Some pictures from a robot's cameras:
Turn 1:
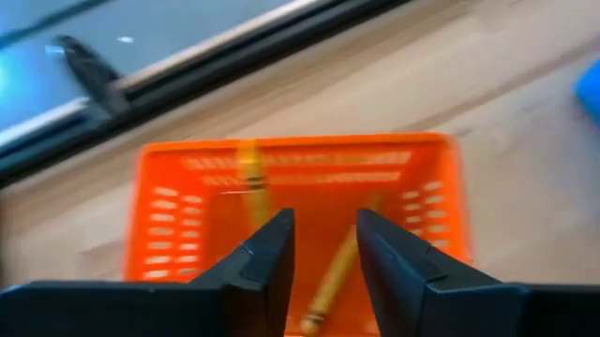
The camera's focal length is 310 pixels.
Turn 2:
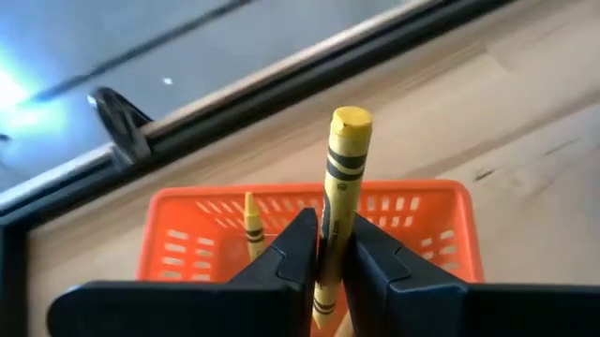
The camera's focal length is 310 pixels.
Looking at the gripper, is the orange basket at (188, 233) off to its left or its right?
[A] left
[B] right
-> A
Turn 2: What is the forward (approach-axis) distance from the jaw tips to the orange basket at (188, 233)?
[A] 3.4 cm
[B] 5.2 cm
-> B
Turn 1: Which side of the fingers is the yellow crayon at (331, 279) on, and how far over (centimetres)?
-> Right 0.6 cm
